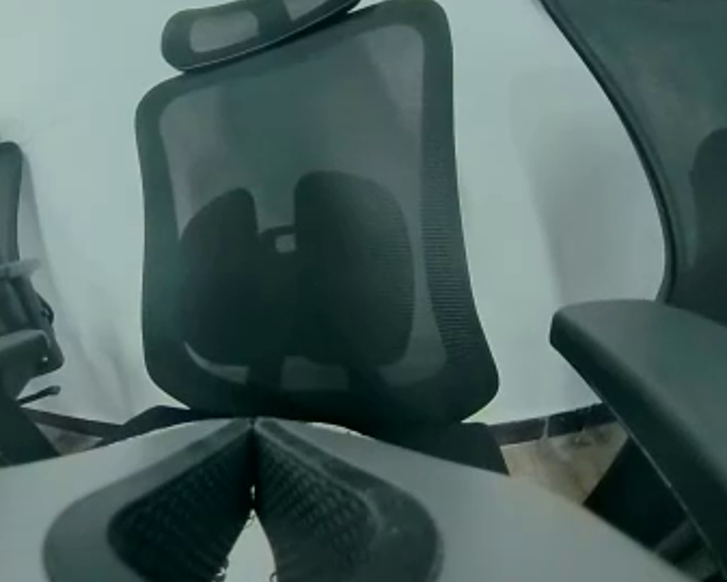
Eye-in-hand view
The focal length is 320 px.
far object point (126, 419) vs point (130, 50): Point (126, 419)
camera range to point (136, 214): 62.4 cm
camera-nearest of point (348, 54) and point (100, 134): Point (348, 54)
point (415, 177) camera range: 35.9 cm
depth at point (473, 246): 67.4 cm
